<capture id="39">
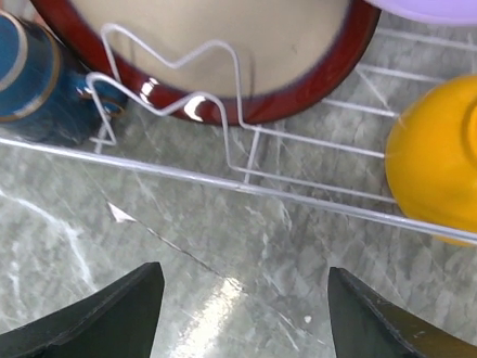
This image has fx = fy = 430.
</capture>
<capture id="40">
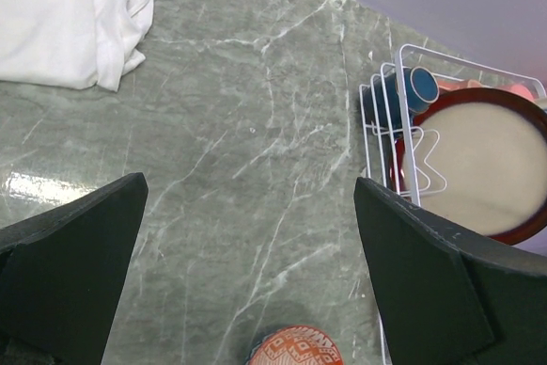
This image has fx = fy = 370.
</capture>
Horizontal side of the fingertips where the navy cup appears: right
